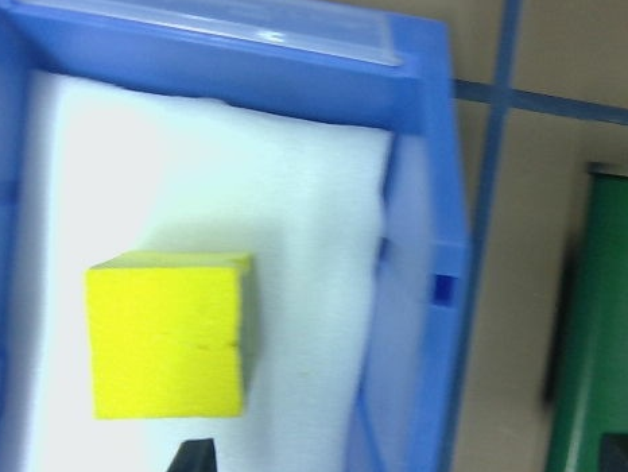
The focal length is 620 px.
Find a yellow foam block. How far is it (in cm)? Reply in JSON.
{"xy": [166, 313], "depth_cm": 23.8}
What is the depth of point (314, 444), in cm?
30.9
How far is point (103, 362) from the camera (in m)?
0.237
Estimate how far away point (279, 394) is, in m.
0.307
